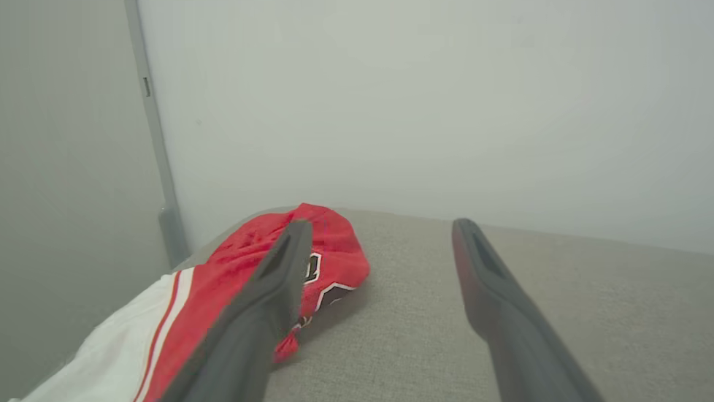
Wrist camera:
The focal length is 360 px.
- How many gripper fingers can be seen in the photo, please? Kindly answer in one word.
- Two
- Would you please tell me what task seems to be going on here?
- The gripper seems to be about to handle or pick up the cloth lying on the grey surface.
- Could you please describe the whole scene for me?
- A red and white piece of fabric, which looks like a sports garment, lies crumpled on a plain grey surface. Pale, smooth walls or panels rise behind it and to the left. The dark, blurry fingers of a gripper reach in from the bottom of the view.
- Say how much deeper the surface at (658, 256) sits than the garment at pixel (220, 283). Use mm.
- about 115 millimetres
